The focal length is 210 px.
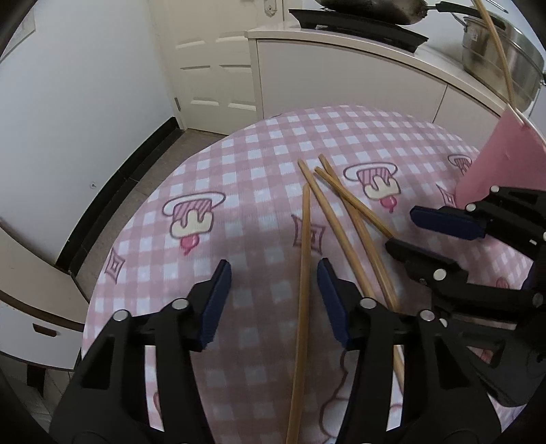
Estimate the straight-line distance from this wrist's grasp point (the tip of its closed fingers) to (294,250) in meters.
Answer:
0.016

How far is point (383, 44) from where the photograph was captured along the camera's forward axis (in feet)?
0.840

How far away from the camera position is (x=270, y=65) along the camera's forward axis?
365 millimetres

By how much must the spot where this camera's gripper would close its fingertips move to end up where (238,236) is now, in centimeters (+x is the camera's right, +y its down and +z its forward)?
(-2.5, -1.7, 1.1)

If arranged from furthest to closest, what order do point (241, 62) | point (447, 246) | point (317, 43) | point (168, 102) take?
1. point (168, 102)
2. point (241, 62)
3. point (317, 43)
4. point (447, 246)

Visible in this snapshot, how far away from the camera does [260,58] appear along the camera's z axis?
1.180 ft

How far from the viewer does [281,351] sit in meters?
0.099

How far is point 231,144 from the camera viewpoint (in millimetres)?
196

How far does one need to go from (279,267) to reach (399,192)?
11.6 cm

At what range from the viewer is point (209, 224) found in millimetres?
147

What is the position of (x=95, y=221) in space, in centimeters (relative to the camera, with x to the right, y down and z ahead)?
(-115.9, 7.2, 99.3)

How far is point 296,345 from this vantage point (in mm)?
101

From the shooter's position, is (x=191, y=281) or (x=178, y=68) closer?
(x=191, y=281)

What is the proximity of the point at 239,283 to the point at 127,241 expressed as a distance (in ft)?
0.337

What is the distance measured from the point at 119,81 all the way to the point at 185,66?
1.412ft

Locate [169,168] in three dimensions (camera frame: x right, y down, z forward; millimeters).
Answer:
(-669, -269, 1212)

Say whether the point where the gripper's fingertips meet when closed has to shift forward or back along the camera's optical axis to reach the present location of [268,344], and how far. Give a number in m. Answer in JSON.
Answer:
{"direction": "back", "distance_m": 0.029}

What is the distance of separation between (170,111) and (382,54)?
1.517 m

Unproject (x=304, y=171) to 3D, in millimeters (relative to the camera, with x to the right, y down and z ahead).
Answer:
(24, -32, 168)

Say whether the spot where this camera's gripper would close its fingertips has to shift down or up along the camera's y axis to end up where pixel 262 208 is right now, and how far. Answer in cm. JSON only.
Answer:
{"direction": "up", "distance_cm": 3.6}

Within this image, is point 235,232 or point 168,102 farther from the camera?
point 168,102

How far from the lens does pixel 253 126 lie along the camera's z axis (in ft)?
0.695

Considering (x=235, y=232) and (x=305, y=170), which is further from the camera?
(x=305, y=170)

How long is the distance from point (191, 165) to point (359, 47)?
1.104ft

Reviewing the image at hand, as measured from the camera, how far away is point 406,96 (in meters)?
0.291

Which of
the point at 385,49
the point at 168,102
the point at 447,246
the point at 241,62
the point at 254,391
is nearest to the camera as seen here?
the point at 254,391

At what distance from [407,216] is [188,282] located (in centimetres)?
16.5
